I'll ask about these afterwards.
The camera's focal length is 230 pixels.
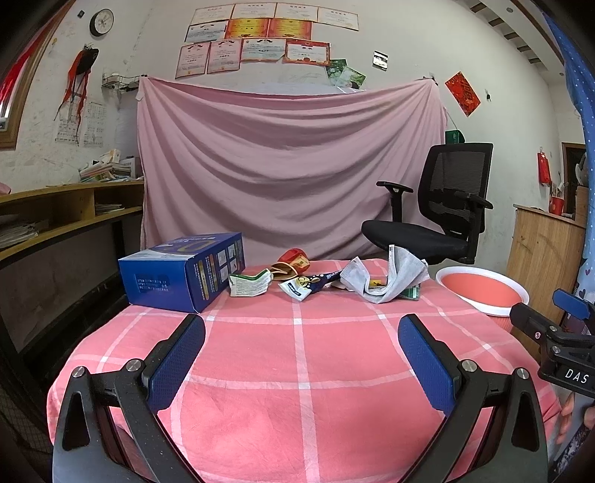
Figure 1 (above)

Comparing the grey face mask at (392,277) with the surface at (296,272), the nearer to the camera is the grey face mask at (392,277).
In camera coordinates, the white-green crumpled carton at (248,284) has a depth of 0.34 meters.
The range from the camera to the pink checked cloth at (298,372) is 0.18 meters.
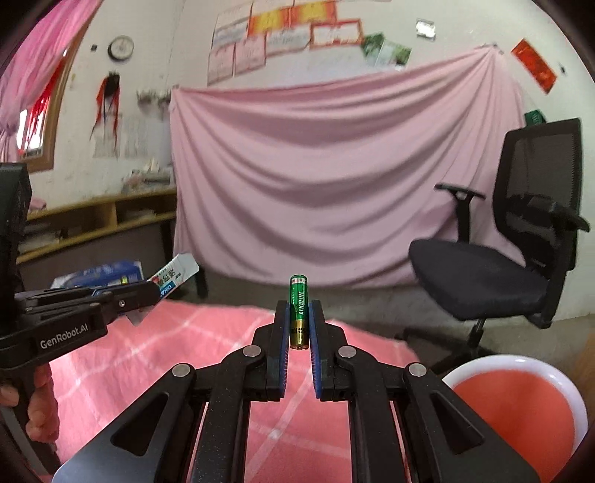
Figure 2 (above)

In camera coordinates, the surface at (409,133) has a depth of 0.77 meters.
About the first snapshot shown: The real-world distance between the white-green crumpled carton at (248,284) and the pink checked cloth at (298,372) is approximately 0.19 meters.
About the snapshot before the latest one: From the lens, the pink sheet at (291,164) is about 1.12 meters away.
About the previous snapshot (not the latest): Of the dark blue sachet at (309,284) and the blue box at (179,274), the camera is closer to the blue box.
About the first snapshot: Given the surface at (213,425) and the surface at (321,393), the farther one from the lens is the surface at (321,393).
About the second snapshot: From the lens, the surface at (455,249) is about 0.59 meters away.
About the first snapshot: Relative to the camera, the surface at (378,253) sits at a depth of 1.32 meters.
